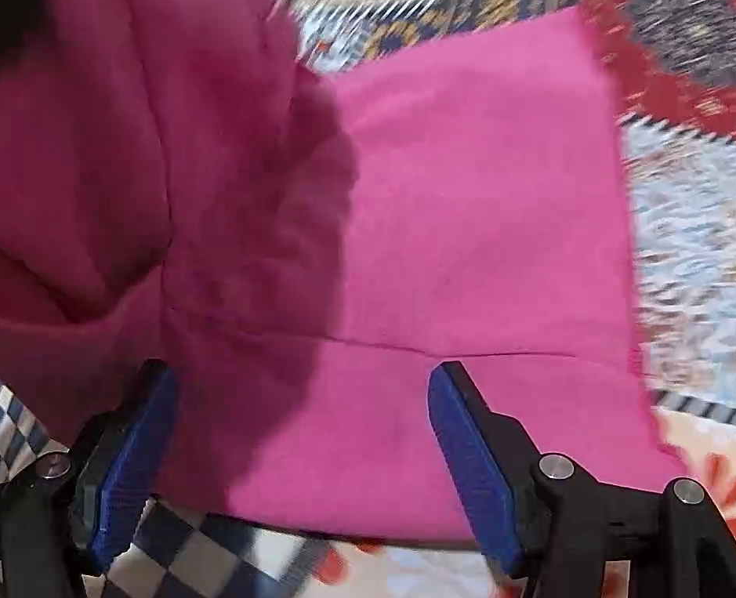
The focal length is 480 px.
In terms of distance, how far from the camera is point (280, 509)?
14.5cm

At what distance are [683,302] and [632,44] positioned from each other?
7.22 inches

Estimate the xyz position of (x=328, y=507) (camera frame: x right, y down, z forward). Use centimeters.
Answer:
(-1.1, 6.5, 14.1)

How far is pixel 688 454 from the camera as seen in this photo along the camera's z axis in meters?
0.125

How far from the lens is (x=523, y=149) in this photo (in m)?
0.185

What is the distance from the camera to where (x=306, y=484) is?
0.143 metres

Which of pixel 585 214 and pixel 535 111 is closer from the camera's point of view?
pixel 585 214

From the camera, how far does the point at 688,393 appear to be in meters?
0.138

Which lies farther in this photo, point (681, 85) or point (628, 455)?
point (681, 85)

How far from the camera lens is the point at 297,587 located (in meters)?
0.142

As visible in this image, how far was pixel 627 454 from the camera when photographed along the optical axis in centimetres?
11.9

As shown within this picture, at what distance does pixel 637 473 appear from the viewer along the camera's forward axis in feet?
0.384

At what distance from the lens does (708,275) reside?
158mm

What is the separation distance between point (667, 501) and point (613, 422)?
0.061 meters

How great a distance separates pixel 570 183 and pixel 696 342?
7.9cm

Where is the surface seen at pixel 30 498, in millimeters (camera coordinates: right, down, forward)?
(-52, 34, 59)

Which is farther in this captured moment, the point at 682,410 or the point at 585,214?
the point at 585,214

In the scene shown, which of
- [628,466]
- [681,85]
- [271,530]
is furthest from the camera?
[681,85]

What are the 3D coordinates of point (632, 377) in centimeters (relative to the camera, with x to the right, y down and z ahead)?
(8.7, 2.7, 14.2)

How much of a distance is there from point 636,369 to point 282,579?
0.137 metres

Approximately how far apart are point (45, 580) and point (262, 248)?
0.523 ft

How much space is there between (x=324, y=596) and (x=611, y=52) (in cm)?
30.9

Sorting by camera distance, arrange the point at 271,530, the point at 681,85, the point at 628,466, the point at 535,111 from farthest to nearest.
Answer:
the point at 681,85 → the point at 535,111 → the point at 271,530 → the point at 628,466
